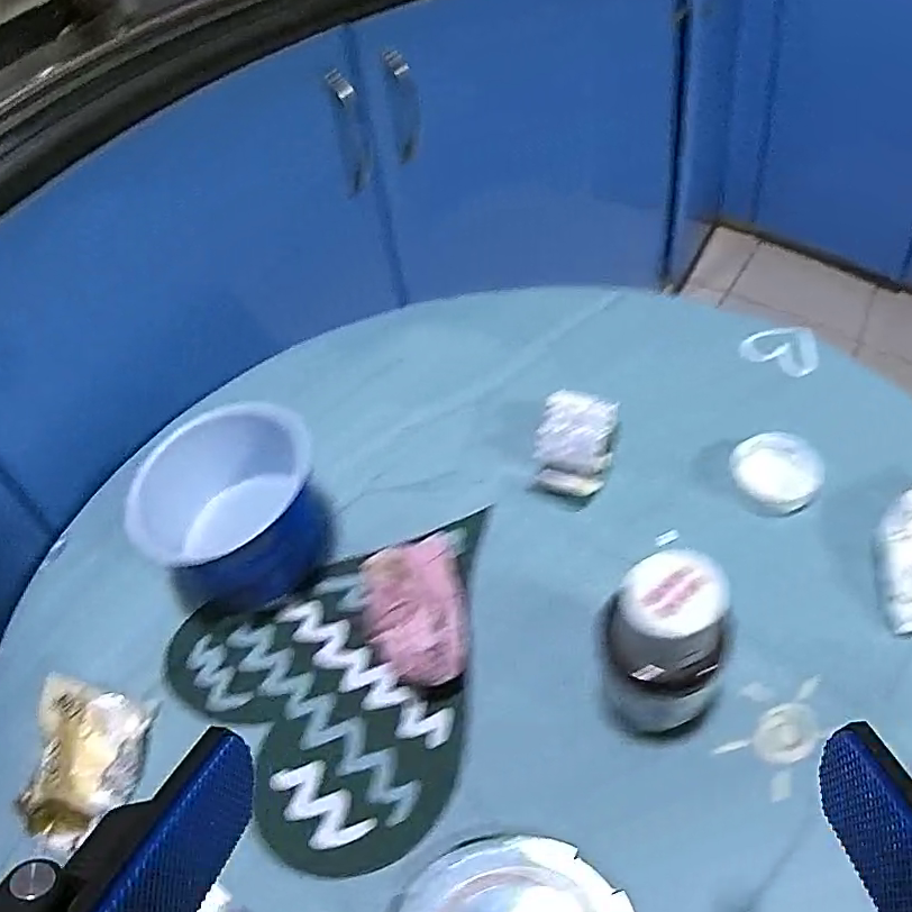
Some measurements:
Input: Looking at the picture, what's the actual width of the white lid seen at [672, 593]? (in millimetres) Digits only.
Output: 33
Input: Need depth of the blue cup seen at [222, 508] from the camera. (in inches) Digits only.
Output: 12.4
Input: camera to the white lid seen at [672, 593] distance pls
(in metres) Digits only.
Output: 0.206
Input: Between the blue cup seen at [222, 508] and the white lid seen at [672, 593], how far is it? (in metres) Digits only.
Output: 0.224
